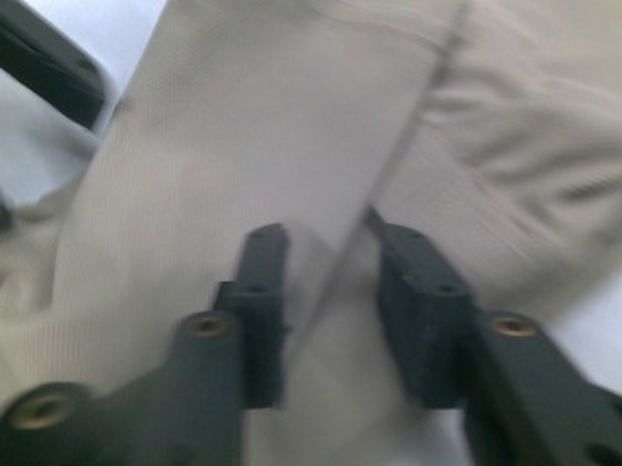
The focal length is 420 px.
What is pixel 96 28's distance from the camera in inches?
7.19

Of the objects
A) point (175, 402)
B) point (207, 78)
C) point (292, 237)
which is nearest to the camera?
point (175, 402)

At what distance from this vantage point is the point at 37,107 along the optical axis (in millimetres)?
167

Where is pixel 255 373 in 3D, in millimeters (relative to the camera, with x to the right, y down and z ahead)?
(-10, 25, 74)

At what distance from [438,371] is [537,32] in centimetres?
12.6

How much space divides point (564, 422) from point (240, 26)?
14.7 cm

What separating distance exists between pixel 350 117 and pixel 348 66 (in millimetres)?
20

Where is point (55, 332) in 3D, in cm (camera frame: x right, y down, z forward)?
(-6.9, 2.7, 11.1)

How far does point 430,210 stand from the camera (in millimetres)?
117

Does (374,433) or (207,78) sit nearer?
(374,433)

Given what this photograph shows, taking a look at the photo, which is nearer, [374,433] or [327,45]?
[374,433]

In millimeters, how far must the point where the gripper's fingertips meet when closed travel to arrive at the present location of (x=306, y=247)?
6

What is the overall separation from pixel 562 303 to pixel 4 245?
157 millimetres

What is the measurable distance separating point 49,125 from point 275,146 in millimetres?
98

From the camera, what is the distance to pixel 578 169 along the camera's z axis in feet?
0.357

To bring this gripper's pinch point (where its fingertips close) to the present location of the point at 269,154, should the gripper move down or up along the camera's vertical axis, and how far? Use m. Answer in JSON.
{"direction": "up", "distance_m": 0.031}

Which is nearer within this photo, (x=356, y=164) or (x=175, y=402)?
(x=175, y=402)

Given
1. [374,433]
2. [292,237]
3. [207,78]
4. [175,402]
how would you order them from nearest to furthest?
1. [175,402]
2. [374,433]
3. [292,237]
4. [207,78]

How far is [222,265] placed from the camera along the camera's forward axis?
12.0 centimetres

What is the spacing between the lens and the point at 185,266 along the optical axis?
120mm

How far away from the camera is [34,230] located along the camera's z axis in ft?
0.428

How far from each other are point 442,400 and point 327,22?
0.422 ft

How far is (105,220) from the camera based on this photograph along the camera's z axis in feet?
0.410

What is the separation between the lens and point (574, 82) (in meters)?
0.123

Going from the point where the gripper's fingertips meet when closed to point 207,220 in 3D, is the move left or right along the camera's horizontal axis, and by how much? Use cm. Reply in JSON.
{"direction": "left", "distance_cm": 3.5}

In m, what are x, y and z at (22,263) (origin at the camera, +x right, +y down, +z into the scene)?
(-0.088, 0.009, 0.125)

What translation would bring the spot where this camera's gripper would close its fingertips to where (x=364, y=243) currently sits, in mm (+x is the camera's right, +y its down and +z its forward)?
(10, -4, 1)
